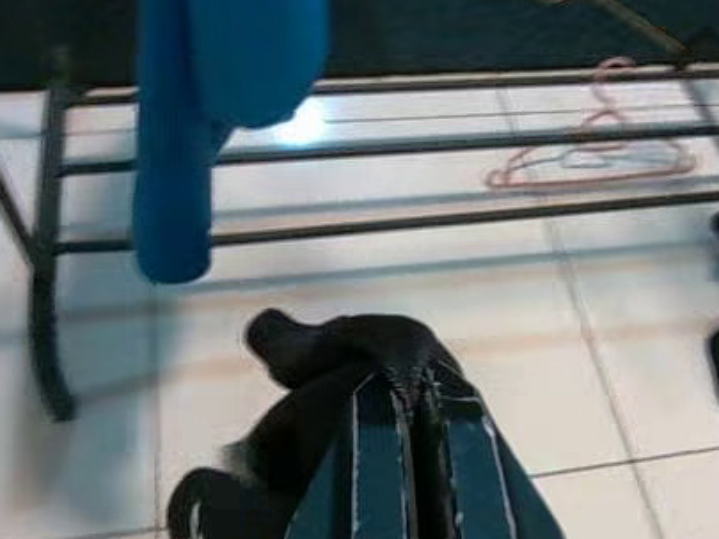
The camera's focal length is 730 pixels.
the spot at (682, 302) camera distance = 1023 mm
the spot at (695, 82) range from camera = 1252 mm
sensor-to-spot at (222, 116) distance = 445 mm
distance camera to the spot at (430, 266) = 983 mm
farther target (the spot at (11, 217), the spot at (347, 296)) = the spot at (347, 296)
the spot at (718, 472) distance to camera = 917 mm
